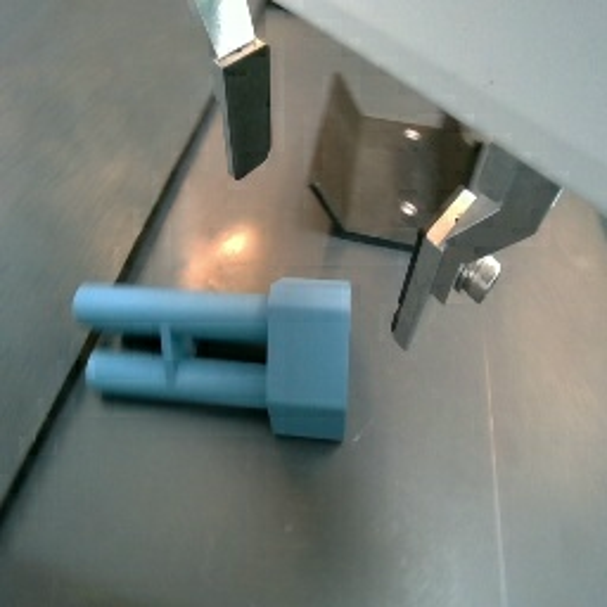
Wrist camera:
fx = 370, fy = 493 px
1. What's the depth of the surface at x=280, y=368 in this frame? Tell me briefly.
Its depth is about 18.5 cm.
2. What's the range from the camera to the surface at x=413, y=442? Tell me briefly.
Somewhere near 21.1 cm.
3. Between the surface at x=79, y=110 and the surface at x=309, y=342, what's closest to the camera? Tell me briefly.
It looks like the surface at x=309, y=342 is nearer.
